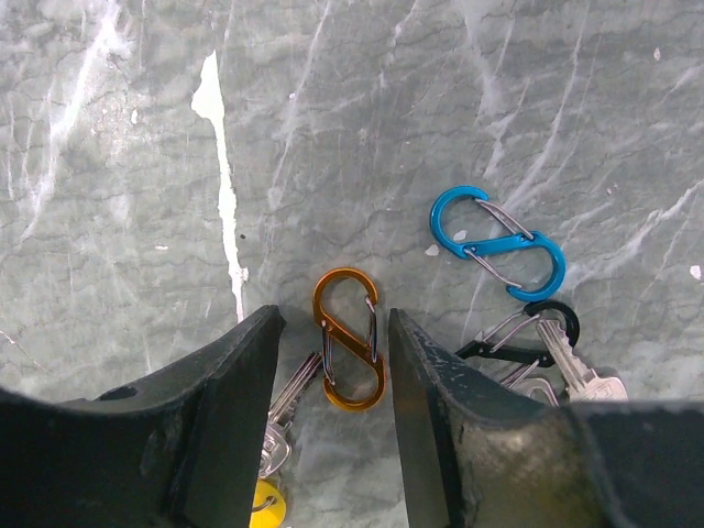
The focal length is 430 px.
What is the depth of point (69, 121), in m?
0.14
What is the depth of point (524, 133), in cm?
14.5
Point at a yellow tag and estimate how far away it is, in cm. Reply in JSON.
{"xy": [272, 497], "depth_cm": 15.8}
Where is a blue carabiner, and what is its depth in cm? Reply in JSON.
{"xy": [519, 241], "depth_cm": 14.4}
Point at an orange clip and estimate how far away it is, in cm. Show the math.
Location: (333, 330)
Edge pixels: (342, 267), (355, 411)
Span in the image = √((355 − 342)² + (411 − 267)²) = 145 px
Physical span ≈ 5.3 cm
Depth = focal length × physical span / span in the image = 430 × 5.3 / 145 = 15.7 cm
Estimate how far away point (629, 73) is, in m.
0.14
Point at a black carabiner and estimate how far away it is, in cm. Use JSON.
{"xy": [475, 349], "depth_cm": 14.9}
